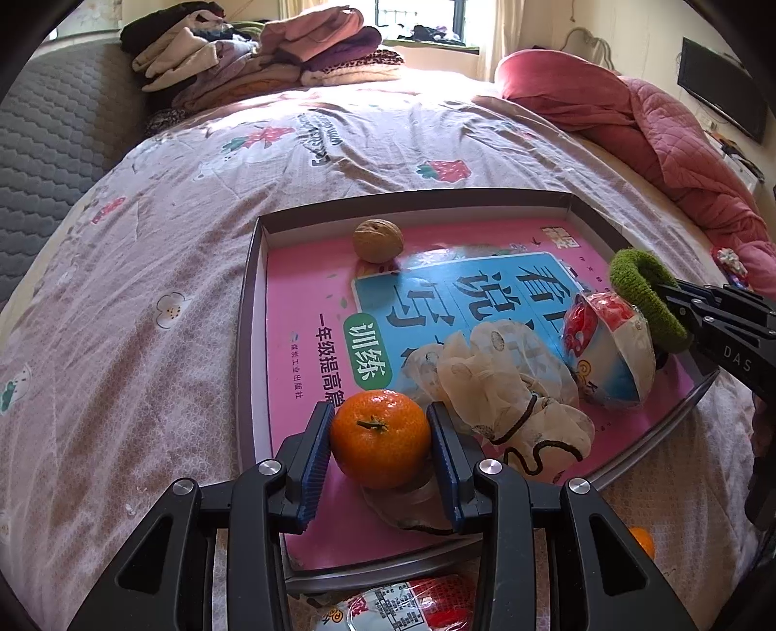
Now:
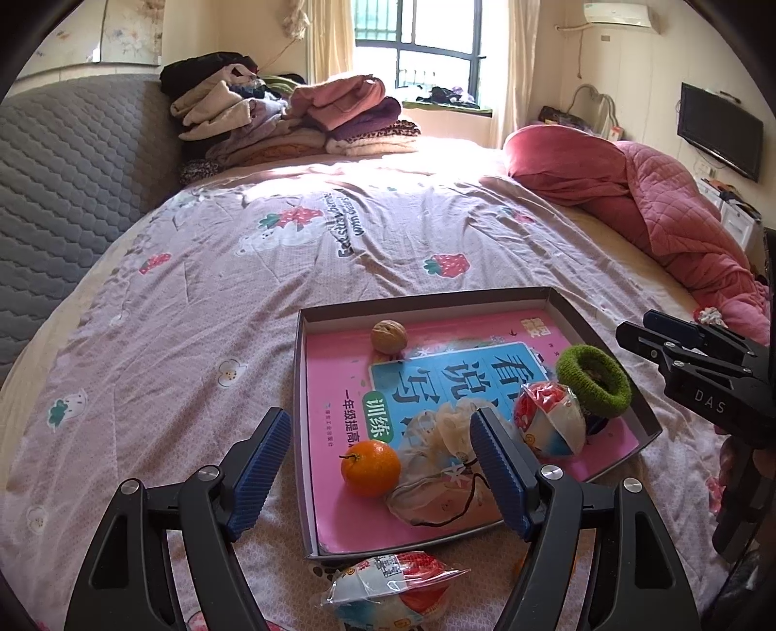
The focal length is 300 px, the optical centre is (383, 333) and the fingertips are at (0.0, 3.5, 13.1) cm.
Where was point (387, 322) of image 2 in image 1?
[375, 220]
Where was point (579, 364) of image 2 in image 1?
[638, 272]
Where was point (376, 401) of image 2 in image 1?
[363, 326]
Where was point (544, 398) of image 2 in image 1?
[607, 311]
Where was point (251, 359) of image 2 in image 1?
[199, 289]
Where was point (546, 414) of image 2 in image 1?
[611, 333]
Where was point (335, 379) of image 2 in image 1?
[306, 301]
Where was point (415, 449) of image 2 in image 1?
[427, 395]
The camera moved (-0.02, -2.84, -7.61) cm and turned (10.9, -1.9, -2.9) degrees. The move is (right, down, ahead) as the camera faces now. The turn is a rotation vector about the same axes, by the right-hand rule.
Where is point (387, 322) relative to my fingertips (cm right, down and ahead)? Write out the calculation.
Match in image 1: (375, 220)
Lens distortion: too large to triangulate
Depth by eye: about 28.2 cm
Right of the camera = (x - centre x) * depth / focal length = (387 - 383) * 28.2 / 300 = 0.4 cm
Down from the camera = (y - centre y) * depth / focal length = (322 - 333) * 28.2 / 300 = -1.0 cm
Offset = (right, down, depth) - fingertips = (0.4, -1.0, 28.2) - (0.0, 3.5, 13.1) = (0.4, -4.5, 15.1) cm
Between the fingers? no
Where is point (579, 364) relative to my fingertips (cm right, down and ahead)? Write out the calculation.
Match in image 1: (638, 272)
Lens distortion: too large to triangulate
Depth by eye: about 22.2 cm
Right of the camera: about 17.2 cm
Down from the camera: about 2.7 cm
Offset = (right, down, depth) - fingertips = (17.2, 2.7, 22.2) - (0.0, 3.5, 13.1) = (17.2, -0.8, 9.1) cm
Between the fingers? no
